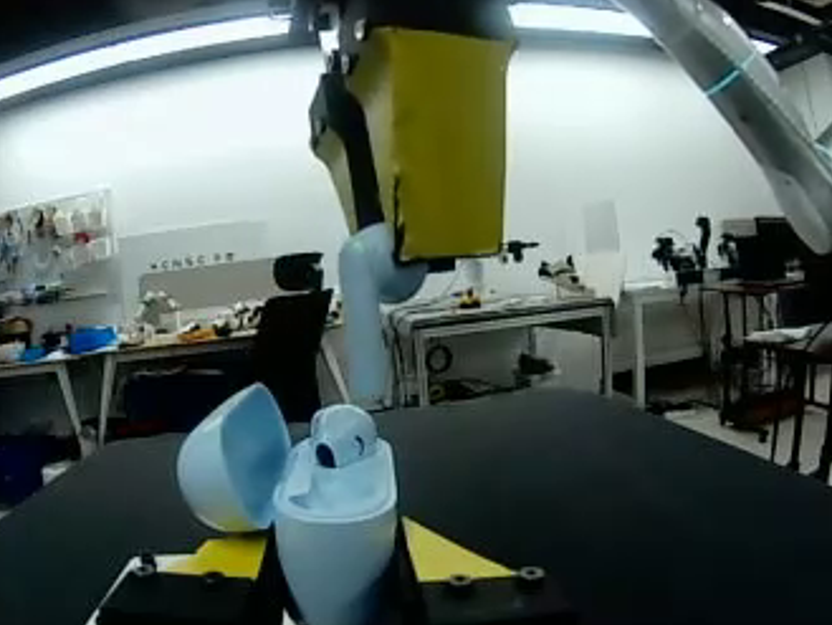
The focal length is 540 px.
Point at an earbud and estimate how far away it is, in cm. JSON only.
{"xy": [340, 431], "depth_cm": 11.3}
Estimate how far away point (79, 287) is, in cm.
307.0
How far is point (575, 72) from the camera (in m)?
3.05
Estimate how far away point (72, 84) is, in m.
3.04
